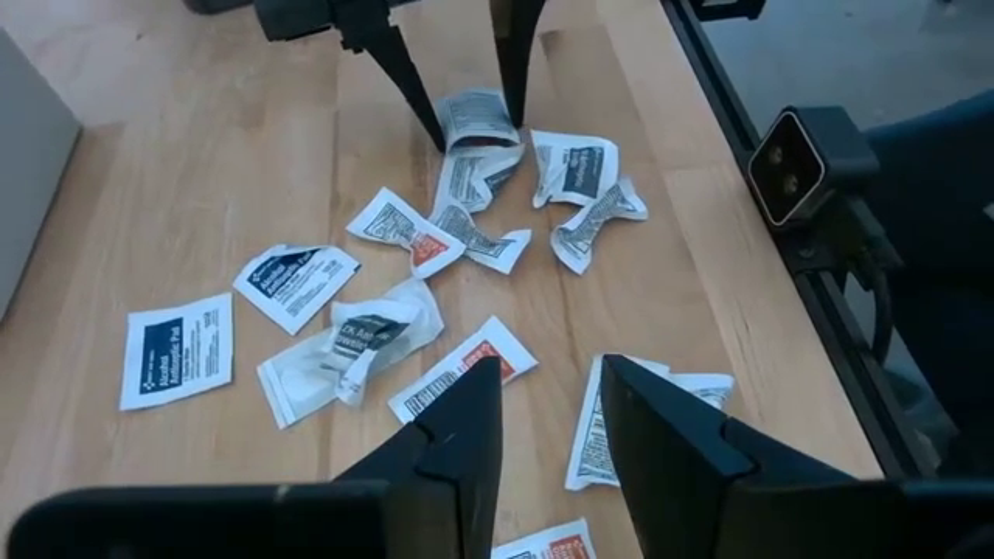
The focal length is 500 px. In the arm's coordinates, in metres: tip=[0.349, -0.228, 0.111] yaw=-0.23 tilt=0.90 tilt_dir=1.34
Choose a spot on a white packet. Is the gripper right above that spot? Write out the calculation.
White packet: pixel (177, 348)
Where the gripper would land: (526, 473)
Offset right in the image ≈ -0.168 m
Offset up in the image ≈ 0.058 m
Image right, in the arm's axes = (cos(yaw), sin(yaw)) = (cos(-0.23), sin(-0.23)) = (0.974, -0.228)
Image up, in the arm's axes = (-sin(yaw), cos(yaw)) = (0.228, 0.974)
Move = offset right × image right + offset up × image up = -0.168 × (0.974, -0.228) + 0.058 × (0.228, 0.974) = (-0.150, 0.095) m
Goal = tip + move = (0.349, -0.228) + (-0.150, 0.095) = (0.199, -0.133) m
Length of the move = √((-0.150)² + 0.095²) = 0.178 m
Lined up (within 0.02 m)? 0.178 ≥ 0.02, so no
